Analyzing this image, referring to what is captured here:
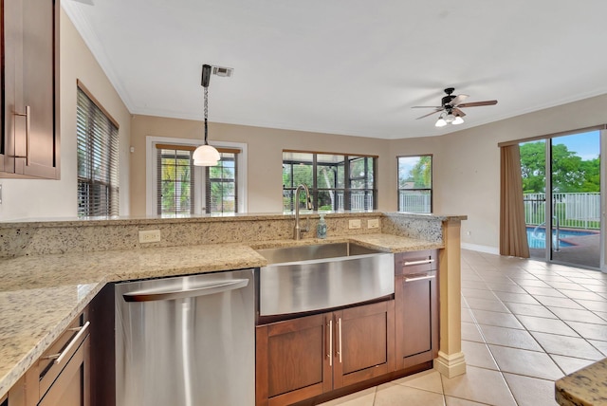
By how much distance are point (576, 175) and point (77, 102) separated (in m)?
6.80

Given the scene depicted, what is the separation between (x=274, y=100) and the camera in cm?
452

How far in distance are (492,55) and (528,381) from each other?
3.12m

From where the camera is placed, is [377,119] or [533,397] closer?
[533,397]

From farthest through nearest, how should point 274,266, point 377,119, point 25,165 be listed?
point 377,119 → point 274,266 → point 25,165

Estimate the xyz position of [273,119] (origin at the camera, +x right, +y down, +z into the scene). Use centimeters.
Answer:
(-59, -166, 559)

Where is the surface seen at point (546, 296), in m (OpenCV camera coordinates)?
(2.88, 1.10, 3.35)

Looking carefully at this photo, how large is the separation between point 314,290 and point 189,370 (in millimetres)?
712

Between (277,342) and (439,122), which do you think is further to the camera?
(439,122)

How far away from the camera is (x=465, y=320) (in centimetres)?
282

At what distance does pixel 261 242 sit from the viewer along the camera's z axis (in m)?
2.04

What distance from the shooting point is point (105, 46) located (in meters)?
2.87

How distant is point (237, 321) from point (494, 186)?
599 cm

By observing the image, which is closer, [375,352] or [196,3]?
[375,352]

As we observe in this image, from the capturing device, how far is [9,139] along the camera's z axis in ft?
3.23

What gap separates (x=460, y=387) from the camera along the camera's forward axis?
187cm

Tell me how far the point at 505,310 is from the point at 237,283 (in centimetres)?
304

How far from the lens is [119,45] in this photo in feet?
9.37

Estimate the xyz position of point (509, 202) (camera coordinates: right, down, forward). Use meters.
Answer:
(3.92, -0.01, 5.38)

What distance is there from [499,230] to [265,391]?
573cm

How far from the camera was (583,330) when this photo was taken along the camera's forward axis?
2537 mm

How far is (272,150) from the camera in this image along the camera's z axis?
5.82 meters

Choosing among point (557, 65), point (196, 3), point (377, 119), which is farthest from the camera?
point (377, 119)
